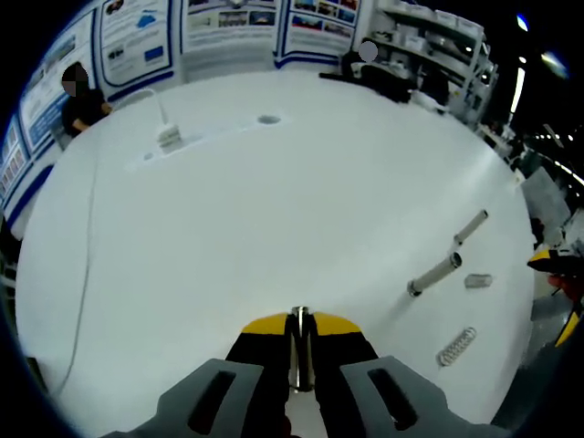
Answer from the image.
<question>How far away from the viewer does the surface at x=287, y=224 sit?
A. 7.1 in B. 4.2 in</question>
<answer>A</answer>
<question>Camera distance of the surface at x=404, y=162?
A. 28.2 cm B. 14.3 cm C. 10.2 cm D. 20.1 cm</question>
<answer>A</answer>
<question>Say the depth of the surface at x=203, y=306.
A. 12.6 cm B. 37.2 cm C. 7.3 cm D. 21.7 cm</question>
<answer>A</answer>
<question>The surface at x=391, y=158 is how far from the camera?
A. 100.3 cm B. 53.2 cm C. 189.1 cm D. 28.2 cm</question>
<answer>D</answer>
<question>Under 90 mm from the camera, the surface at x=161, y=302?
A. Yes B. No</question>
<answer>B</answer>
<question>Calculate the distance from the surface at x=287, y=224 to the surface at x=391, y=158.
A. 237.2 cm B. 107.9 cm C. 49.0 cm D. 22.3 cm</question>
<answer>D</answer>
